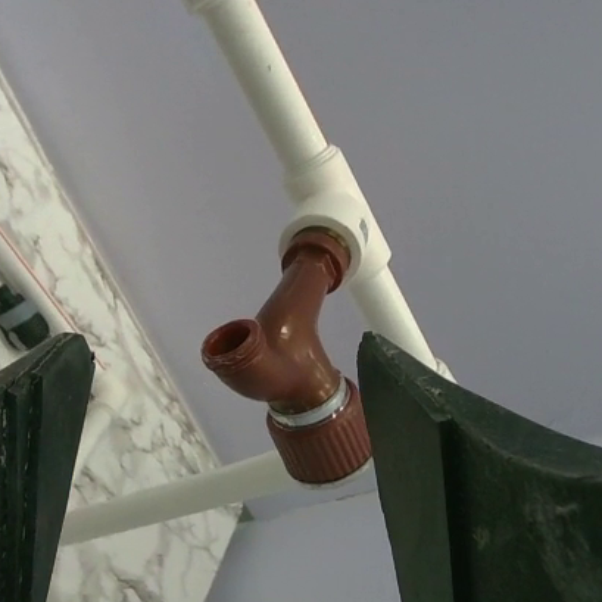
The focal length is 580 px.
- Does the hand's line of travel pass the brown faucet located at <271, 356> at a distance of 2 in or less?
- Yes
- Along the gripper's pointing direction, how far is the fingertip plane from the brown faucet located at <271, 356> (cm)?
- 1.3 cm
